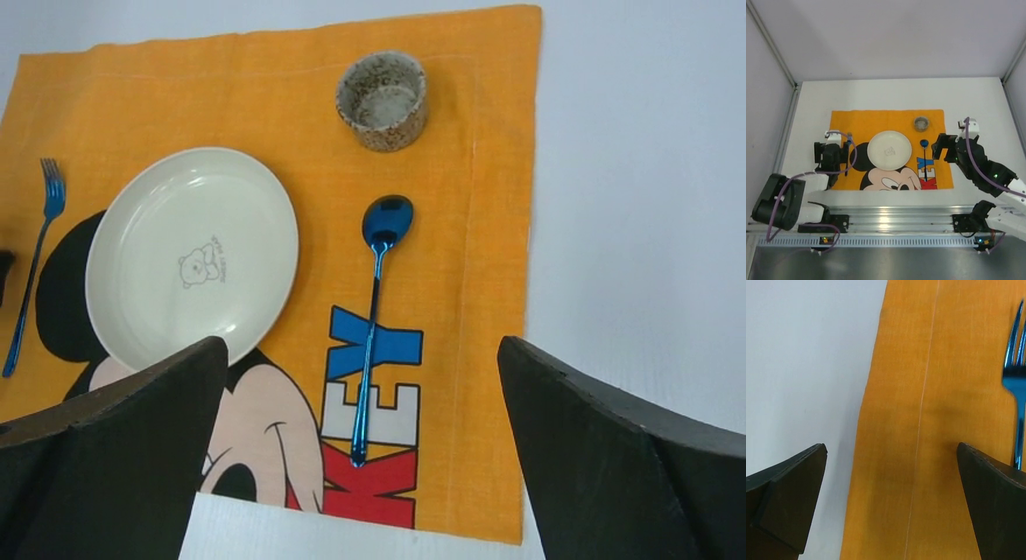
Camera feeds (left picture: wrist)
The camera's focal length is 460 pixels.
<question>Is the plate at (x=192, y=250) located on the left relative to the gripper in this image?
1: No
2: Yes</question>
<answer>2</answer>
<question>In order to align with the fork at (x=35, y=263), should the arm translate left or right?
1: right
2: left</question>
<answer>2</answer>
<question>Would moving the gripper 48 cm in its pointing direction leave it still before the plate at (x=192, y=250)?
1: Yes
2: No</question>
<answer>2</answer>
